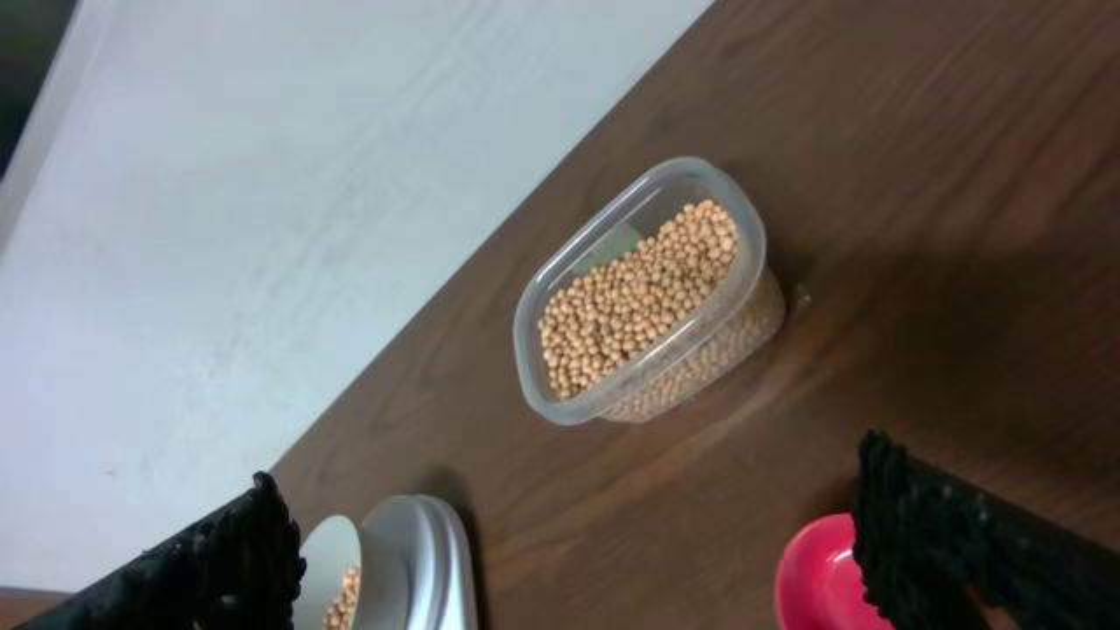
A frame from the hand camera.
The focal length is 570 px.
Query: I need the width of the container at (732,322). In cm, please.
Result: 15.9 centimeters
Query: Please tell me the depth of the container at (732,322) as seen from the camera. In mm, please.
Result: 284 millimeters
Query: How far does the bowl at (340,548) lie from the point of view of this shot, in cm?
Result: 43.3 centimeters
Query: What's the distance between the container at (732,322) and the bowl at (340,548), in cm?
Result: 34.3 centimeters
